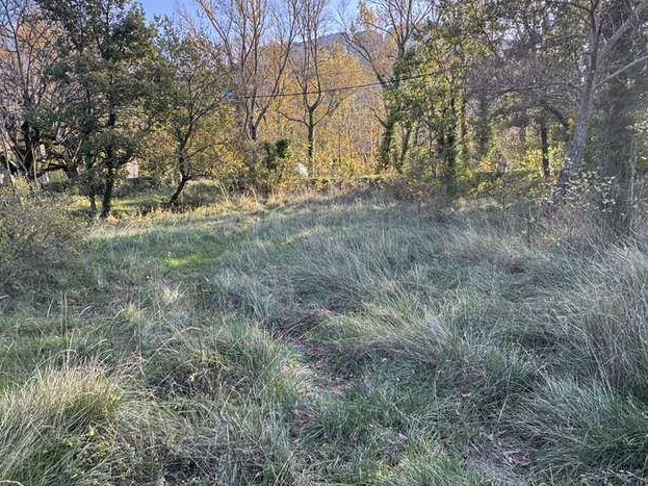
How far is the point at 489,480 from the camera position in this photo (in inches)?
79.8

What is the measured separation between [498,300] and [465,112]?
10.2 metres

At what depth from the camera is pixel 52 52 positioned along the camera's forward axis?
43.8 ft

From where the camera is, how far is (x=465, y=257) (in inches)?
247

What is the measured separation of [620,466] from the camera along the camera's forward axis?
221cm

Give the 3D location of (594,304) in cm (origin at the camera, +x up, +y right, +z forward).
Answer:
(-53, 226, 354)

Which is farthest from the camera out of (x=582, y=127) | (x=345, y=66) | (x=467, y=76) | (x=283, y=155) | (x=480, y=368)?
(x=345, y=66)

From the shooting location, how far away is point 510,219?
812 cm

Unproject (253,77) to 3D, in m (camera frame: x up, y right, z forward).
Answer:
(10.39, -4.67, 24.66)

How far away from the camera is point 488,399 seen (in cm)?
293

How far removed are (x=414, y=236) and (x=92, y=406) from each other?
634cm

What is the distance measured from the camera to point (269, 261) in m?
6.63

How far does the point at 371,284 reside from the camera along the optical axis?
16.7ft

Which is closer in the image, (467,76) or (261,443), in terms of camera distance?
(261,443)

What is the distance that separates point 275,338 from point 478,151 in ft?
34.9

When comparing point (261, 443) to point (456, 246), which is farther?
point (456, 246)

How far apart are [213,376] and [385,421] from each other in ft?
4.44

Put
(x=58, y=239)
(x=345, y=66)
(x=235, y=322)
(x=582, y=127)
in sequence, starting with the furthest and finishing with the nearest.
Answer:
(x=345, y=66) → (x=582, y=127) → (x=58, y=239) → (x=235, y=322)

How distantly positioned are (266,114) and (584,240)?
22.8m

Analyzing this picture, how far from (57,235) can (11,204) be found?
0.73m

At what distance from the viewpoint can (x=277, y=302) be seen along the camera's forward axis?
4814 mm

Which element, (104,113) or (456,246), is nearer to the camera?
(456,246)

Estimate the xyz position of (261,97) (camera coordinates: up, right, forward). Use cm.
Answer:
(928, -421, 2506)
